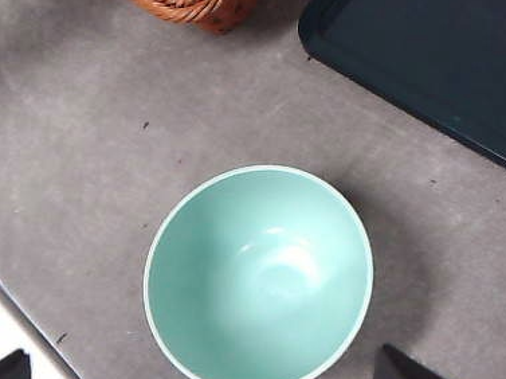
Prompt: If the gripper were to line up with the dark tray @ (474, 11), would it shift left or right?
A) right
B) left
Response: A

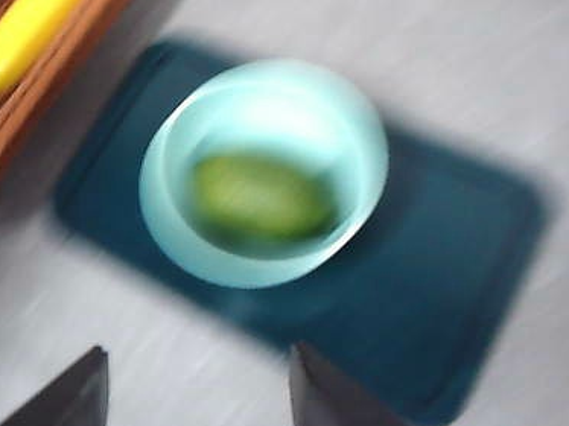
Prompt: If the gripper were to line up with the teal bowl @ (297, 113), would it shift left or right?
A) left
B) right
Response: B

